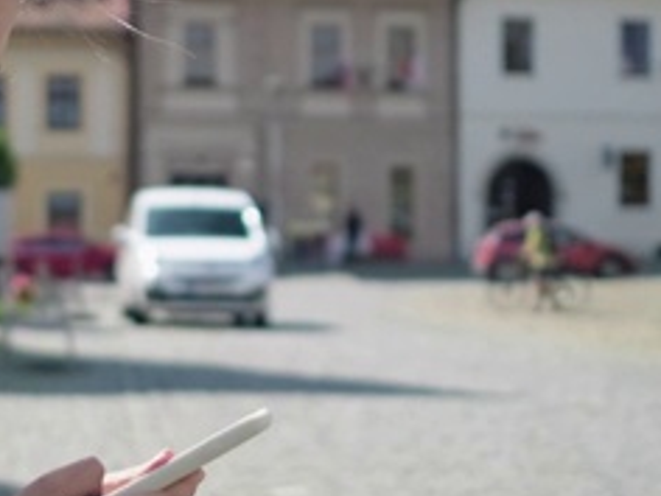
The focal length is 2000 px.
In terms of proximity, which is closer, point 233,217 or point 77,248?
point 233,217

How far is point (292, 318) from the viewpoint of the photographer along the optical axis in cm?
2797

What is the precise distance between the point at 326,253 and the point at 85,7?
1842 inches

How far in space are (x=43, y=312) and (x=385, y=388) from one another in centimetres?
398

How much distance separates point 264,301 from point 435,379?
9491mm

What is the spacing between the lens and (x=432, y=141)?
5089cm

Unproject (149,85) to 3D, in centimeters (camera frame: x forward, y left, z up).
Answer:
(5001, 453, 407)

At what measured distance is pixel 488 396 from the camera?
1447 centimetres

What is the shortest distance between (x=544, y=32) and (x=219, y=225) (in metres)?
26.1

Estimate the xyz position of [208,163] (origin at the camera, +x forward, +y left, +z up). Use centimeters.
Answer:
(5016, 306, 211)

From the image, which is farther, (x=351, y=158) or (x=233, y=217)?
(x=351, y=158)

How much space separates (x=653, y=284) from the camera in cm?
3770

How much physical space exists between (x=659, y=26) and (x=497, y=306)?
23579mm

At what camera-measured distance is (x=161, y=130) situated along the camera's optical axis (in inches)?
1970

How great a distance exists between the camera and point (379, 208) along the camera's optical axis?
50886 millimetres

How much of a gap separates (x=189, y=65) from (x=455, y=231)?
316 inches

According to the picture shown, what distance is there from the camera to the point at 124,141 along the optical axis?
2044 inches

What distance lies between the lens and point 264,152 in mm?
50335

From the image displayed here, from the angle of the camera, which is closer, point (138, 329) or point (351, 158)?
point (138, 329)

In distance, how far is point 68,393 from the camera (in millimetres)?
14396

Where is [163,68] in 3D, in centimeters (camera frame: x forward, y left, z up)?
(4985, 416, 448)
